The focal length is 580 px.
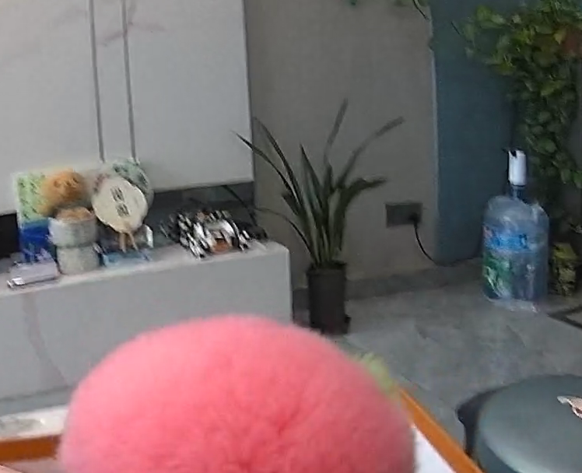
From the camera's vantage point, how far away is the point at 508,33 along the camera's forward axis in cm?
220.2

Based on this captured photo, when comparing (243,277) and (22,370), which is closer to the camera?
(22,370)

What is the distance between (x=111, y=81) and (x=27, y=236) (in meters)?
0.55

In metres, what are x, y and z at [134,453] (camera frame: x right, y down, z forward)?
(-0.025, 0.034, 0.086)

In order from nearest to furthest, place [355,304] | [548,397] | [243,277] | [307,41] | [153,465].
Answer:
[153,465], [548,397], [243,277], [307,41], [355,304]

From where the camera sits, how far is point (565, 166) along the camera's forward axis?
7.278 feet

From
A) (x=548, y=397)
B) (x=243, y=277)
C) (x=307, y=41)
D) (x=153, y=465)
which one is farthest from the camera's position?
(x=307, y=41)

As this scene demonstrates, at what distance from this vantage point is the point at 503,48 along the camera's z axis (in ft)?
7.15

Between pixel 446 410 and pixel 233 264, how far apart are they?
73.3 centimetres

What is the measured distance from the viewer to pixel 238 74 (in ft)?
6.21

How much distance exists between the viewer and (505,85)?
2377 mm

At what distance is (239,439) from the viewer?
84mm

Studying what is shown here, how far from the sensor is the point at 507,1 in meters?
2.33

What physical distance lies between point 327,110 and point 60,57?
92.8 centimetres

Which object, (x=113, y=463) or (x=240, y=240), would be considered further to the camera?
(x=240, y=240)

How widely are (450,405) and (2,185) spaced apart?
143.1 centimetres

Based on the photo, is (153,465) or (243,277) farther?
(243,277)

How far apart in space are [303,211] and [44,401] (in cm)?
96.3

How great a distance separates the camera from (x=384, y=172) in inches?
87.05

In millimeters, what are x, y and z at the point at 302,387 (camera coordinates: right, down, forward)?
(2, 24, 92)

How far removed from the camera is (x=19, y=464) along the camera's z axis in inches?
11.49

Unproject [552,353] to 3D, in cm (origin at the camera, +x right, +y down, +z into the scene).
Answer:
(83.4, 33.8, 169.0)

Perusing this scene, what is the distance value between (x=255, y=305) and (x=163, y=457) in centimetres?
168.4
